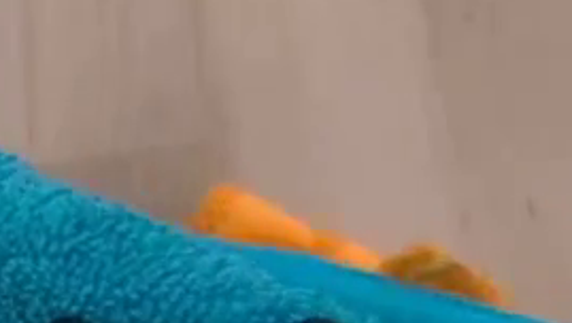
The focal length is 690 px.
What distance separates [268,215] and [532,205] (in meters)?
0.056

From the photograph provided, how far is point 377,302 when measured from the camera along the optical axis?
11.9 cm

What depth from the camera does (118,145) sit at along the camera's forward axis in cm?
15.8

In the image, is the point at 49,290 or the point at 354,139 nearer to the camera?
the point at 49,290

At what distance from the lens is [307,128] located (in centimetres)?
16.2

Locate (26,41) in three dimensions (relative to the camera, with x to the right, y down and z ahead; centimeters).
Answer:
(-6.4, -3.0, 16.7)

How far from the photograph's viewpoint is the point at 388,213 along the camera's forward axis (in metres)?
0.156

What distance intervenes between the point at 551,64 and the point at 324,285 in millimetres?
84

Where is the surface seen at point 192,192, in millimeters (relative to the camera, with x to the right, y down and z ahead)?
(-21, 7, 155)

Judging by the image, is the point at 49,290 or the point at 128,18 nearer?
the point at 49,290

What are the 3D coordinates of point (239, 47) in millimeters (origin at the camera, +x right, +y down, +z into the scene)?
(-12, -27, 169)

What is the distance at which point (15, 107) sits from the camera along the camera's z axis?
6.32 inches

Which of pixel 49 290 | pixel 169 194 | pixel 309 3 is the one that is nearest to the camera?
pixel 49 290

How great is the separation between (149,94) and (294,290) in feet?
0.227

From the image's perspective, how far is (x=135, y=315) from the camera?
0.104 meters

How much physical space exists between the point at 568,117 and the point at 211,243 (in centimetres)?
9.1

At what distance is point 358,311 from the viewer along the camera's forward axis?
11.7cm

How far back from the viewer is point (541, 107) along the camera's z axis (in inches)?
6.60

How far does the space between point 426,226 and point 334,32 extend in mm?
50

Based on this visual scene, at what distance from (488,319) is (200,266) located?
48mm

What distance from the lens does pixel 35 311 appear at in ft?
0.337

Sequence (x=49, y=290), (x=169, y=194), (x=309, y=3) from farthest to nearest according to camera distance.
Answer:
1. (x=309, y=3)
2. (x=169, y=194)
3. (x=49, y=290)
